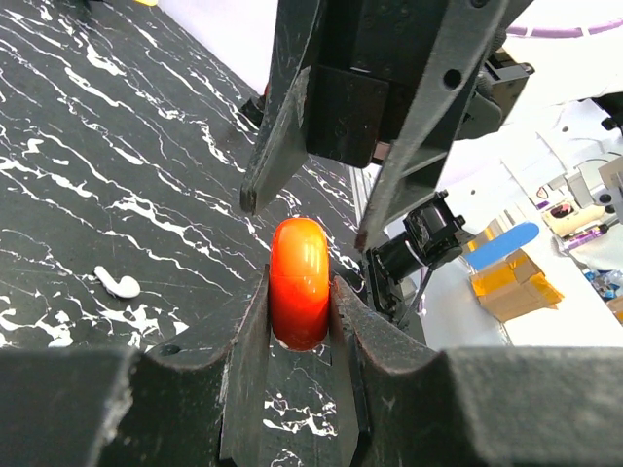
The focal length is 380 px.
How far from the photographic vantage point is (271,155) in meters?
0.160

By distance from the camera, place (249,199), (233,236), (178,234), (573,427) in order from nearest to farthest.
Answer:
(573,427)
(249,199)
(178,234)
(233,236)

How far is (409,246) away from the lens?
56.2 centimetres

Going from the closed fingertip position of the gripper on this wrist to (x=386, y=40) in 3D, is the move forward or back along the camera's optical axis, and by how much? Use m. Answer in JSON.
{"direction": "forward", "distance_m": 0.019}

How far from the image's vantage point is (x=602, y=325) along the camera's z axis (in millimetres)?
2078

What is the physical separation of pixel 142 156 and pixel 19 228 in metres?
0.142

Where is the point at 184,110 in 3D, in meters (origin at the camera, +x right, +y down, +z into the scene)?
(-0.145, -0.152, 0.458)

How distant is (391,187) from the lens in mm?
152

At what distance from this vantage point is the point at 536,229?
2514 mm

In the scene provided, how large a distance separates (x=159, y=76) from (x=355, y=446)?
1.608 feet

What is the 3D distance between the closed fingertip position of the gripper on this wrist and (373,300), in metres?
0.403

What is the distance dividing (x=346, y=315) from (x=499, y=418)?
0.070 meters

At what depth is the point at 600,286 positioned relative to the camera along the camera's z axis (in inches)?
91.91

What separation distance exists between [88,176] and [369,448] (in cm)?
31.0

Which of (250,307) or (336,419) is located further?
(336,419)

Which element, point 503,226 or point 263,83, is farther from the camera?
point 503,226

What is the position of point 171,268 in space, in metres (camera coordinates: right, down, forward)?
(-0.108, 0.026, 0.311)

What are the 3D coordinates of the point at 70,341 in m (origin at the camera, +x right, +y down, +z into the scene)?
(-0.139, 0.063, 0.224)

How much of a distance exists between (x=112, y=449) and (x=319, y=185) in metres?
0.598

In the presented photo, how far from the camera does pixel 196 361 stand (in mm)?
69

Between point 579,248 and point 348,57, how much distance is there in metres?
3.060

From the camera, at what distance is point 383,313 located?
52.5 cm

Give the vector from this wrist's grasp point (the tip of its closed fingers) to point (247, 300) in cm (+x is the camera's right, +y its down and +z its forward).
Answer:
(-1.5, 0.0, -3.6)

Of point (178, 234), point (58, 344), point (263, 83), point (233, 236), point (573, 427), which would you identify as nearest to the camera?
point (573, 427)

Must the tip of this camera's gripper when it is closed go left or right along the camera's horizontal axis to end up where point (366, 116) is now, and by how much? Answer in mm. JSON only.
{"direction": "right", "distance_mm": 33}

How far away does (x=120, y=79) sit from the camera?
15.84 inches

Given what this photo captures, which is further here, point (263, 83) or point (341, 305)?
point (263, 83)
